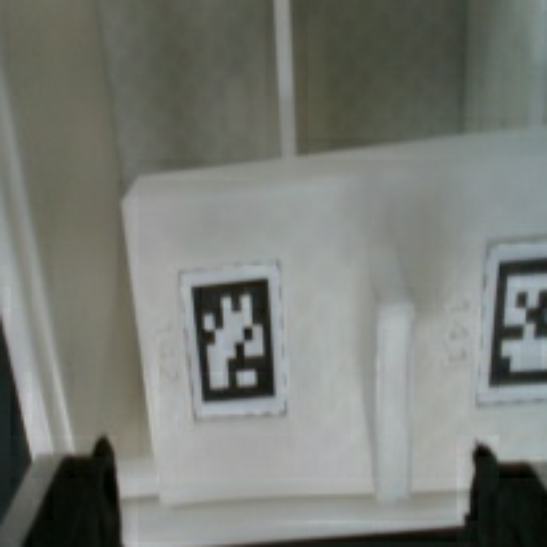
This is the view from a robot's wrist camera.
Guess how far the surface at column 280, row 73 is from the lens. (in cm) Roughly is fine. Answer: approximately 11 centimeters
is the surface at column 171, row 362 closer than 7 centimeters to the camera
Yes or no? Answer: no
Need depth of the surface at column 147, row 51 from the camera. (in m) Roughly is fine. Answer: approximately 0.14 meters
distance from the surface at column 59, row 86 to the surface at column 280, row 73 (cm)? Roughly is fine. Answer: approximately 6 centimeters
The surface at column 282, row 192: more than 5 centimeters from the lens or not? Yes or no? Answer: yes
